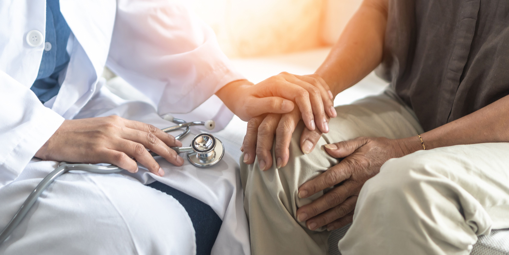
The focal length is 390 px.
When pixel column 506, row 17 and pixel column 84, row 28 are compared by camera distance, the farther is pixel column 84, row 28.
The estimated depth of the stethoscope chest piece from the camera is 44.5 centimeters.
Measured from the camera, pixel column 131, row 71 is 59.8 centimeters away.
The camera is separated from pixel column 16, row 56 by 45.5 centimeters.
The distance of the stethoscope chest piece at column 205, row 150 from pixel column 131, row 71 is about 23.2 centimeters.
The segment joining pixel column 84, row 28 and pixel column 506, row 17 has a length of 50.9 centimeters.
